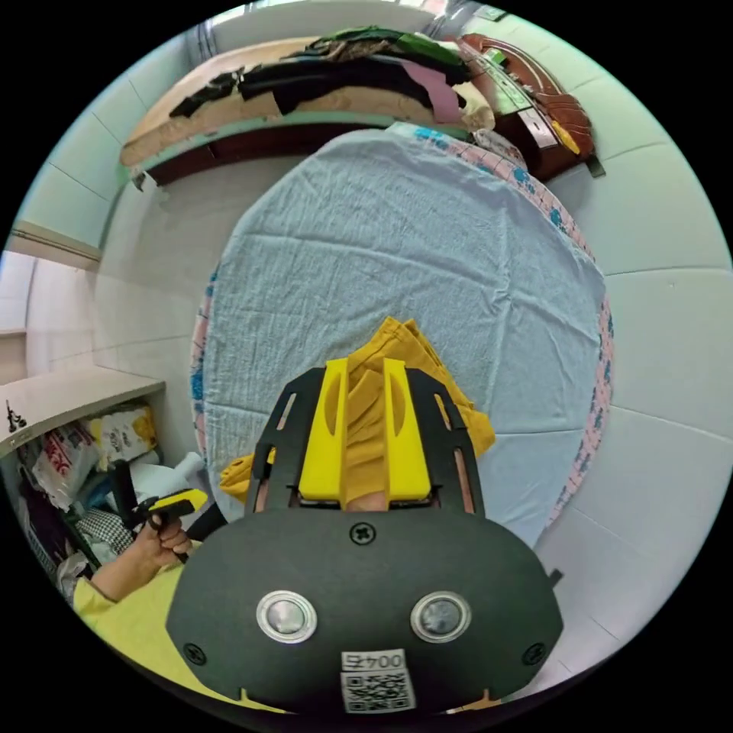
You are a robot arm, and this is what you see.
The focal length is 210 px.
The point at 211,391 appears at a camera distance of 29.6 cm.
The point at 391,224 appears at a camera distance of 31.5 cm.
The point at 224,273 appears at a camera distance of 27.7 cm.
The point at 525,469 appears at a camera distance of 46.8 cm.
